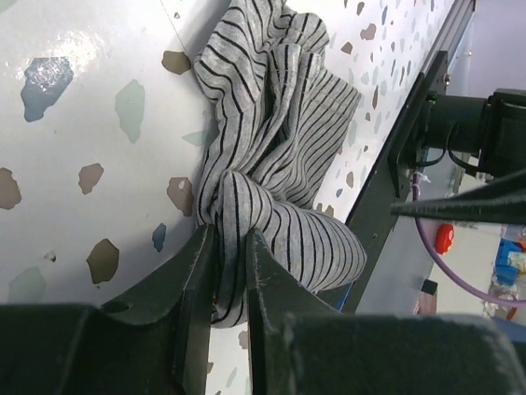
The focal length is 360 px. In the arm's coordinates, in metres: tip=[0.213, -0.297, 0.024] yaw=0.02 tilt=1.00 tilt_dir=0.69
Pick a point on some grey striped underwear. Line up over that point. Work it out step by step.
Grey striped underwear: at (284, 110)
Spot straight below the gripper: (199, 221)
Offset right in the image: about 0.027 m
Offset up in the image: about 0.047 m
Image right, in the arm's axes = (cos(yaw), sin(yaw)) = (cos(0.02), sin(0.02)) = (1.000, 0.020)
Image up, in the arm's axes = (-sin(yaw), cos(yaw)) = (-0.020, 1.000)
Move = offset right * image right + offset up * image up = 0.027 * (1.000, 0.020) + 0.047 * (-0.020, 1.000) = (0.026, 0.048) m
Goal = tip + move = (0.213, -0.297) + (0.026, 0.048) = (0.239, -0.249) m
Length of the move = sqrt(0.026^2 + 0.048^2) = 0.055 m
Lined up to begin with (within 0.02 m)? 0.055 >= 0.02, so no
